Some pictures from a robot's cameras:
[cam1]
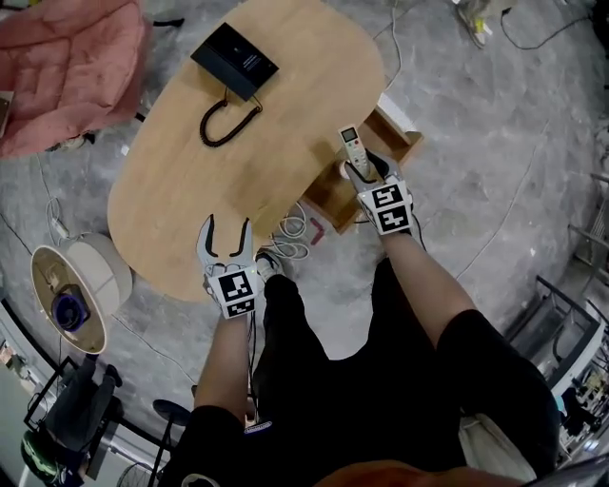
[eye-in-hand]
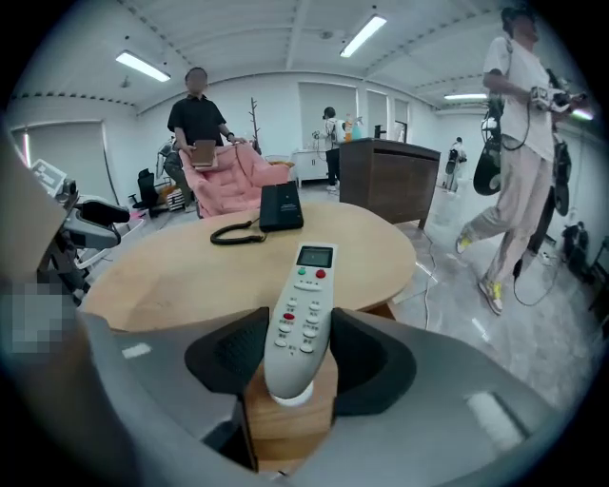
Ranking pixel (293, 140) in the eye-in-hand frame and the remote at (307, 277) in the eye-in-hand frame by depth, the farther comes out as pixel (293, 140) in the eye-in-hand frame.
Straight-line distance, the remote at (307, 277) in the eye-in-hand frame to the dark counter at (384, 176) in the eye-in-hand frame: 102.2 centimeters.
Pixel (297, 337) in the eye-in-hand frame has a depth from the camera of 7.9 centimeters.
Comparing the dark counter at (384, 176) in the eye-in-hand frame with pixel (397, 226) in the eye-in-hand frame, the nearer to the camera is the dark counter at (384, 176) in the eye-in-hand frame.
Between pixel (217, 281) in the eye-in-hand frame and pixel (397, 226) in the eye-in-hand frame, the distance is 155.5 centimeters.
